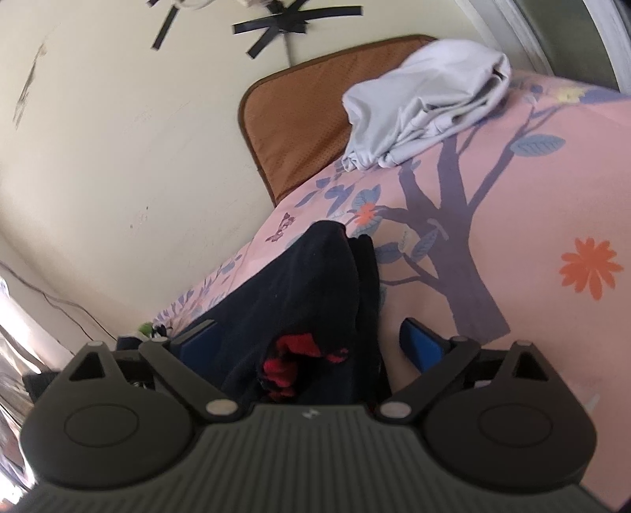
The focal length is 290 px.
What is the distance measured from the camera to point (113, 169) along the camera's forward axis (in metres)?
0.468

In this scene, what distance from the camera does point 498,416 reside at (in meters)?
0.050

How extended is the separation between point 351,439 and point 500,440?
3.2 centimetres

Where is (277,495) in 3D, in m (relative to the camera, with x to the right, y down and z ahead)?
(-0.007, 0.038, 0.038)

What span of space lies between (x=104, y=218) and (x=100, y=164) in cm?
12.0

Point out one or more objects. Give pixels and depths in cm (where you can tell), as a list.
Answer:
- crumpled pale lavender garment (426, 103)
- sheet (513, 221)
- brown mat (300, 118)
- bunched navy garment (316, 288)
- cream wall (118, 138): 44.6 cm

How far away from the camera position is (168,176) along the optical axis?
479mm

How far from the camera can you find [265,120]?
0.443 m

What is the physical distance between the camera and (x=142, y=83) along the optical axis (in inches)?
16.05

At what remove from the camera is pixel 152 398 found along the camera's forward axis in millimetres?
55

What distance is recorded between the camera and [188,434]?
1.84 inches

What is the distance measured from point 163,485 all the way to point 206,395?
27 millimetres

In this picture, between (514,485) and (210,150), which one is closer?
(514,485)

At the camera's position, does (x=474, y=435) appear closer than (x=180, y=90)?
Yes

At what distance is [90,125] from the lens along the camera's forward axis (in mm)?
427

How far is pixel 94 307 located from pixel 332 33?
90.2cm

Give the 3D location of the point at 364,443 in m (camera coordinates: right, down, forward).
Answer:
(0.009, 0.033, 0.048)
